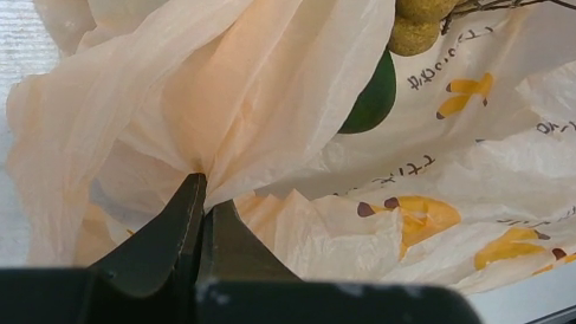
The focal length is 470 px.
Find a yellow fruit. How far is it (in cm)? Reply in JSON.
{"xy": [412, 38], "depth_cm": 23.2}
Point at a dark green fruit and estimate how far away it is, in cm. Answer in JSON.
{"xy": [373, 107], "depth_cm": 24.2}
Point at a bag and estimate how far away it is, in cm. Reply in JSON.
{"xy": [470, 194], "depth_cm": 24.5}
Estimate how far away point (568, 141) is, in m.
0.265
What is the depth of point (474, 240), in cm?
23.1
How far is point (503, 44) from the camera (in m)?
0.314
